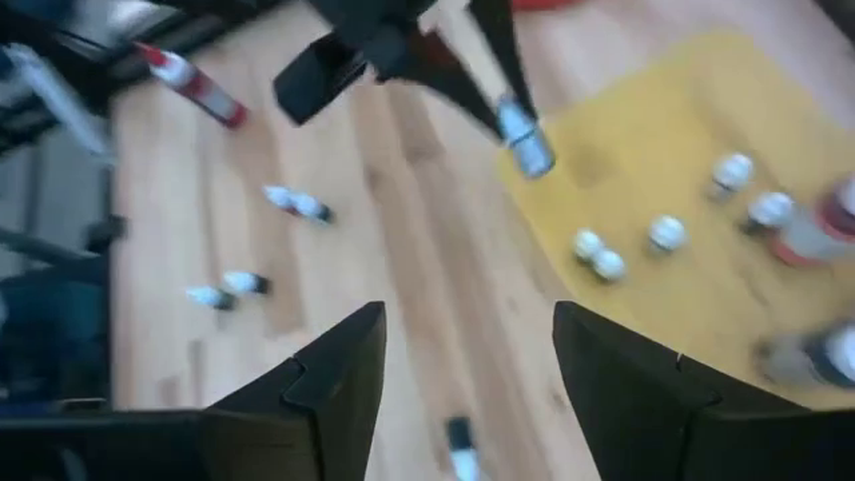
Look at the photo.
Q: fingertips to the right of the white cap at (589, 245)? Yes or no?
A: No.
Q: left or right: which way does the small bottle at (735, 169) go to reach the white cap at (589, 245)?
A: Left.
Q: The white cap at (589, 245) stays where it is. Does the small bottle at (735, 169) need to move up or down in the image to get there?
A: Down.
